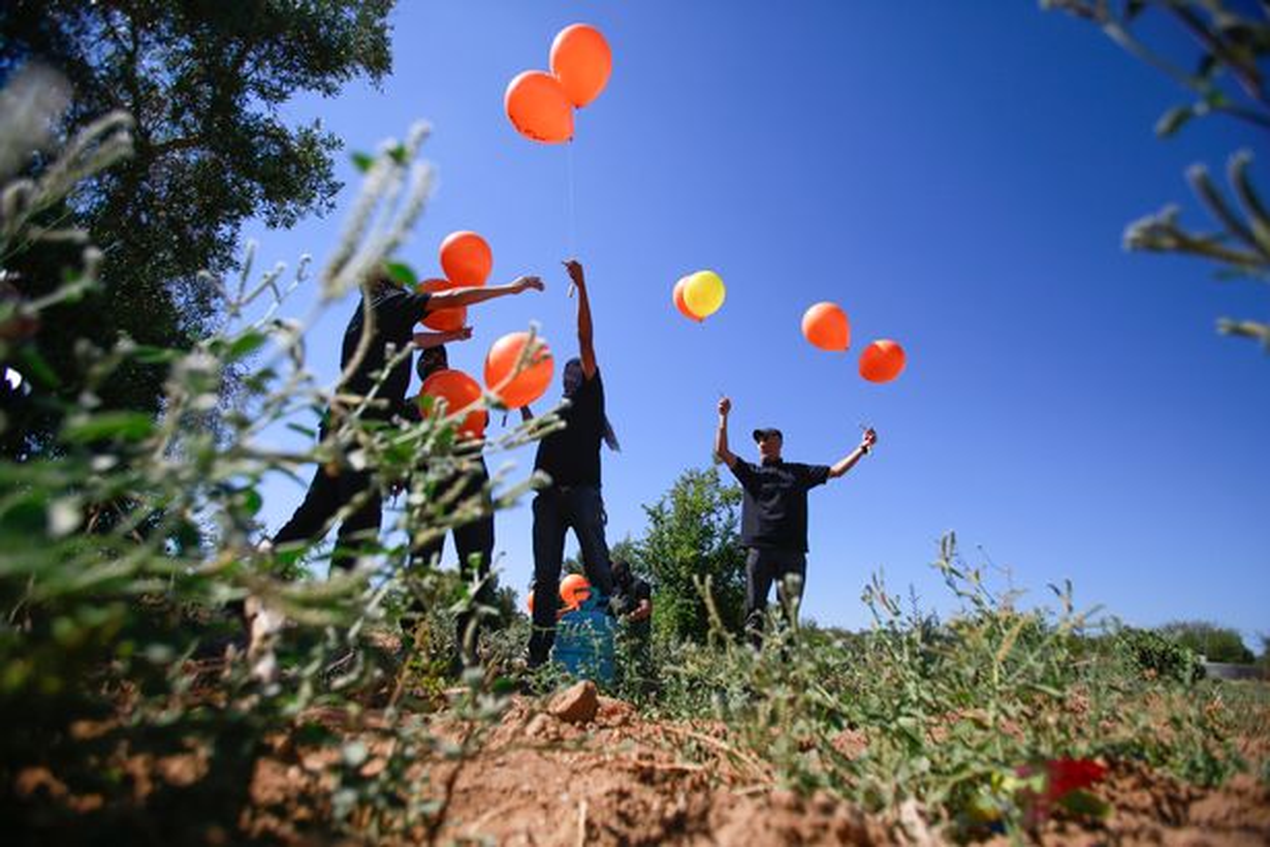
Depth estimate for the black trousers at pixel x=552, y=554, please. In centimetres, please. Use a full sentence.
From the viewpoint of this photo, the black trousers at pixel x=552, y=554 is 402.1 cm away.
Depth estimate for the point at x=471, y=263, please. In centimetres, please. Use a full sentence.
From the viewpoint of this photo, the point at x=471, y=263 is 400.5 cm away.
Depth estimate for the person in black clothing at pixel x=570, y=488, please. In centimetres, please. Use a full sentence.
From the viewpoint of this photo, the person in black clothing at pixel x=570, y=488 is 401.8 cm away.
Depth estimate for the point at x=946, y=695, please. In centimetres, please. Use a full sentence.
From the viewpoint of this photo, the point at x=946, y=695 is 211.2 cm away.
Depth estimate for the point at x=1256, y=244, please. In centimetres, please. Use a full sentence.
From the viewpoint of this photo, the point at x=1256, y=244 is 129.8 cm away.
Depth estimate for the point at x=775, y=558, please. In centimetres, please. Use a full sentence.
From the viewpoint of this photo, the point at x=775, y=558 is 496.6 cm away.
